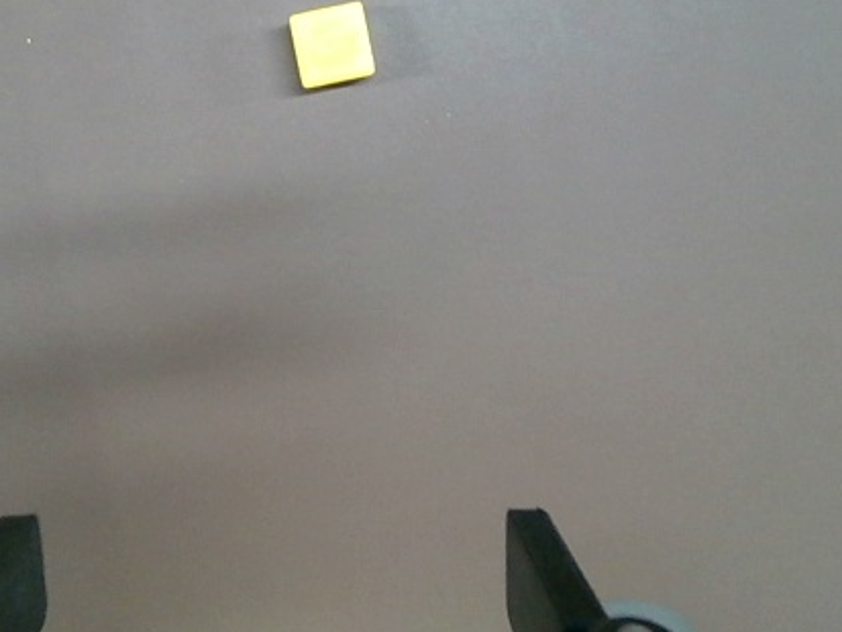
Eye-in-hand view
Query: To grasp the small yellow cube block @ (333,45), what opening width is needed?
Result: 0.049 m
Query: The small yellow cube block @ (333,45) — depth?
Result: 0.529 m
